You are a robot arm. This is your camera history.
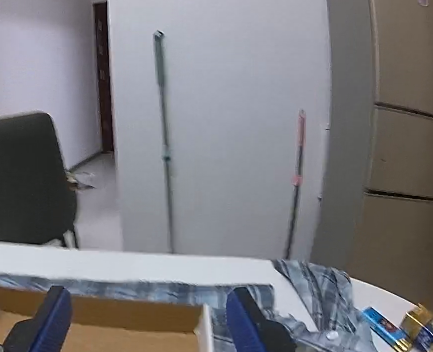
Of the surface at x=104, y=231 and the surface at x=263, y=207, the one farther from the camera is the surface at x=104, y=231.
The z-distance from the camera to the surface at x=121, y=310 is 26 cm.
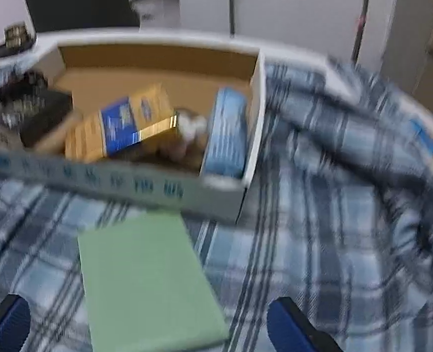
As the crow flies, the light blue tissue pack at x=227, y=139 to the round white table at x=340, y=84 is 26 cm.
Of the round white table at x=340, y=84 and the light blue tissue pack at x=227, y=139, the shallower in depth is the light blue tissue pack.
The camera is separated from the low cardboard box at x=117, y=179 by 19 cm.
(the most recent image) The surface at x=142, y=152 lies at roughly 21 cm from the camera.
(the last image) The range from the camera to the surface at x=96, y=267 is 17 cm.
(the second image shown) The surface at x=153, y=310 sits 14 cm from the camera.
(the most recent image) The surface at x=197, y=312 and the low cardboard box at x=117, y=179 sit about 10 cm from each other.
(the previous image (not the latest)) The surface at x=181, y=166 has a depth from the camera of 136 cm.
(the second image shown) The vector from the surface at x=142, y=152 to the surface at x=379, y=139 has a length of 18 cm.
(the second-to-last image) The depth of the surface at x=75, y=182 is 289 cm.
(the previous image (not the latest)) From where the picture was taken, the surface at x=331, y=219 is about 119 cm away.
